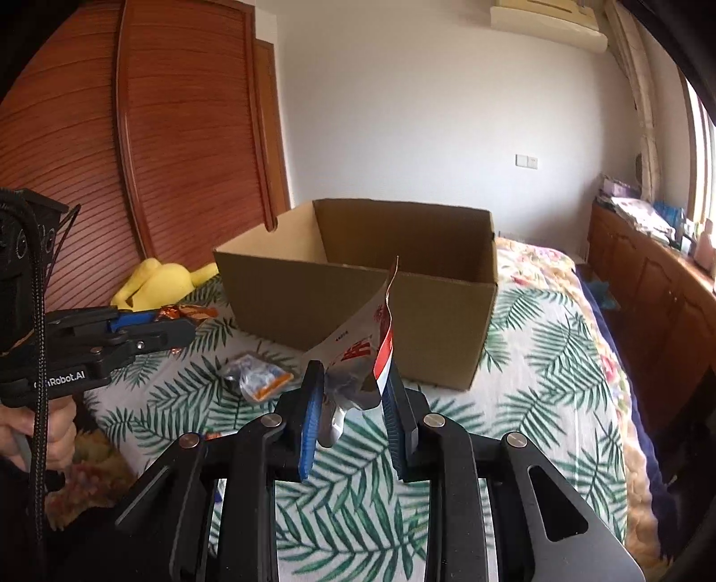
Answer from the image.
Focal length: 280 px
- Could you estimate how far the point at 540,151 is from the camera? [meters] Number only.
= 1.379
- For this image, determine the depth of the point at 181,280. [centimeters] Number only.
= 70.3
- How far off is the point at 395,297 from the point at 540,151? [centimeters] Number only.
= 200.9
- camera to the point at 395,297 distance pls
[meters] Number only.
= 0.219
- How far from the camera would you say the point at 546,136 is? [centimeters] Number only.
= 130.4
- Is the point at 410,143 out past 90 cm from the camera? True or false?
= true
